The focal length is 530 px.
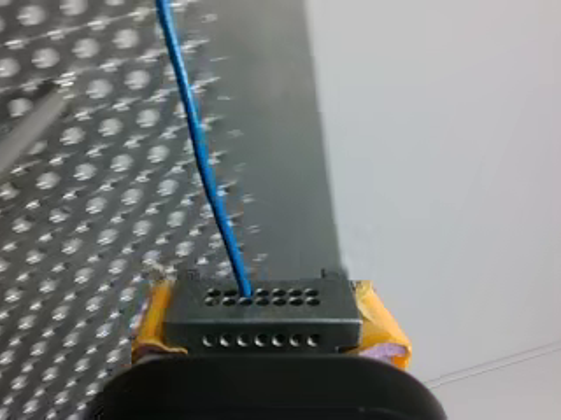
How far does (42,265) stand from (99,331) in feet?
0.181

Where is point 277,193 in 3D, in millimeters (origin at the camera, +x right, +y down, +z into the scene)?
(-2, -10, 309)

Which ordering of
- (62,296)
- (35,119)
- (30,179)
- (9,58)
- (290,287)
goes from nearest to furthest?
(290,287), (35,119), (9,58), (30,179), (62,296)

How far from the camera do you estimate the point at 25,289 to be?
0.981 ft

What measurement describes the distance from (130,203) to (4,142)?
126 millimetres

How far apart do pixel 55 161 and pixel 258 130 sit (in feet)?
0.363

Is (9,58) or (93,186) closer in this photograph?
(9,58)

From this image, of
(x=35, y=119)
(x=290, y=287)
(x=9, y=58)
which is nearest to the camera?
(x=290, y=287)

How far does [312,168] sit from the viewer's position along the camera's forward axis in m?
0.307

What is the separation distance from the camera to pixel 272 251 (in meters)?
0.322

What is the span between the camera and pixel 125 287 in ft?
1.023

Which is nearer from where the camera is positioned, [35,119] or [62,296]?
[35,119]

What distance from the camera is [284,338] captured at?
112 millimetres

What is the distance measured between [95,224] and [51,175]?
3.5 cm

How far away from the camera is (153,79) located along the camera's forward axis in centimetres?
27.1

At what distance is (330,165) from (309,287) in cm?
22.9

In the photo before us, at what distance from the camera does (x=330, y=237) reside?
12.87 inches

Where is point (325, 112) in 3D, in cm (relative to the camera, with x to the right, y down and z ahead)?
(2.8, -6.0, 33.0)

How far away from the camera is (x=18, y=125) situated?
189 mm

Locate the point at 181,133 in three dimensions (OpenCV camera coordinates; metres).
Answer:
(-0.054, -0.041, 0.284)

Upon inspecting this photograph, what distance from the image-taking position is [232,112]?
28.6cm

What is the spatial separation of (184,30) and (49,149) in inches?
3.69

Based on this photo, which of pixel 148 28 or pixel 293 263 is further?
pixel 293 263
